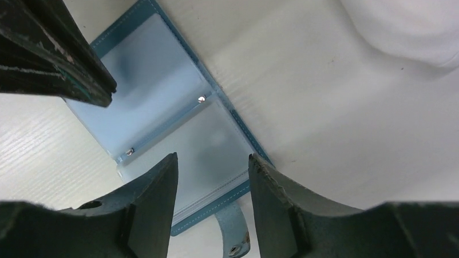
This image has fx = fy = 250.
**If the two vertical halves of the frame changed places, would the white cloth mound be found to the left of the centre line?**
yes

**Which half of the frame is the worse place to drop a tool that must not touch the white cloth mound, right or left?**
right

